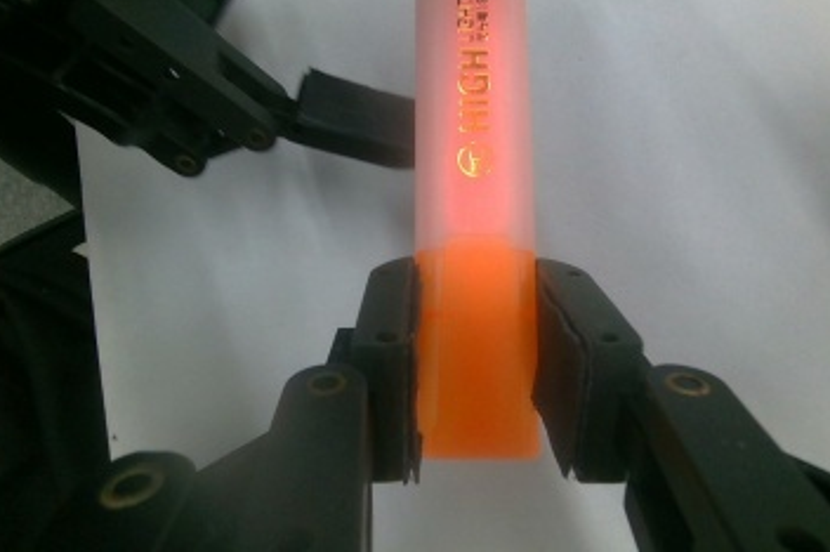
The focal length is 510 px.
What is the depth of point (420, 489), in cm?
14.5
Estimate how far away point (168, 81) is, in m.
0.12
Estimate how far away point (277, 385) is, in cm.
16.0
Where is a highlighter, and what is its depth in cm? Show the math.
Location: (475, 338)
Edges: (415, 223), (531, 221)
Apparent size = √((531 − 415)² + (223 − 221)²) = 116 px
Physical size ≈ 1.9 cm
Depth = focal length × physical size ÷ apparent size = 510 × 1.9 ÷ 116 = 8.4 cm
